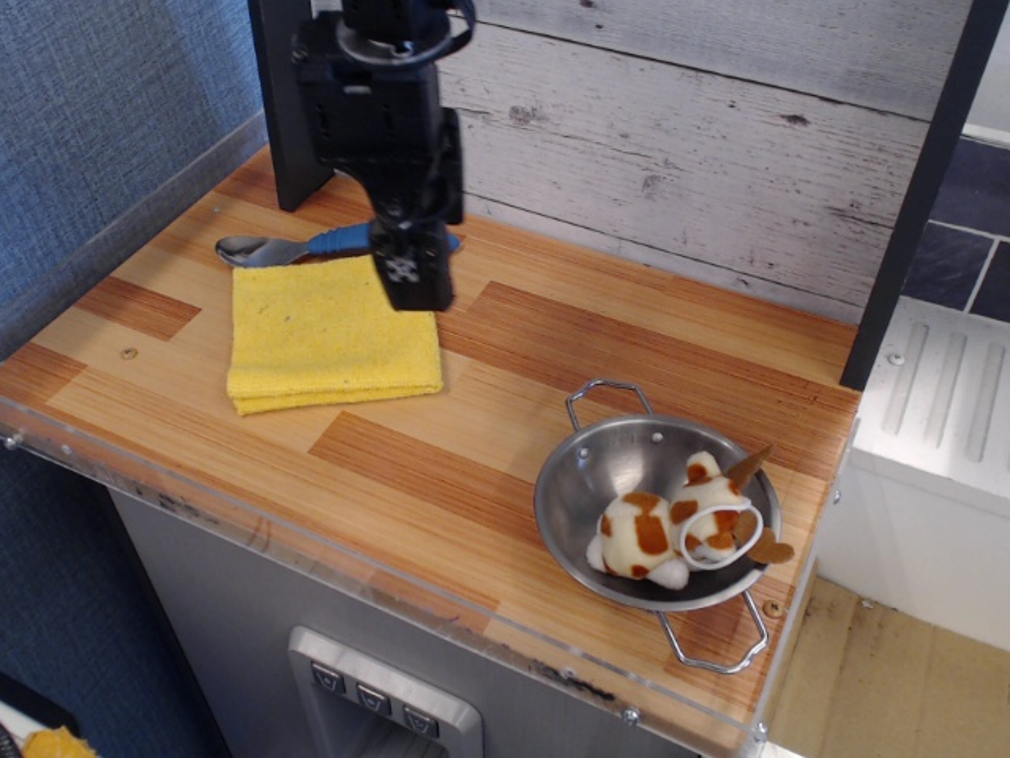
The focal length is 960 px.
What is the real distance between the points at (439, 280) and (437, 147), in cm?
5.1
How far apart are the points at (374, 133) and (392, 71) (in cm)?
3.2
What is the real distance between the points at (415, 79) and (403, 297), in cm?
9.5
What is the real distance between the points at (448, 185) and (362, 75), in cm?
9.4
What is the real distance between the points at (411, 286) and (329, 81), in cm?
8.9
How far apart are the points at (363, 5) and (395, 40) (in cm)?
1.5
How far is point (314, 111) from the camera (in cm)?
35.1
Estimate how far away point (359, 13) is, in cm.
32.7
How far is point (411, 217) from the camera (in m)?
0.346
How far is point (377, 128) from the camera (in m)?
0.355
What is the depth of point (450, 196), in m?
0.431
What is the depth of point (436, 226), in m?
0.364
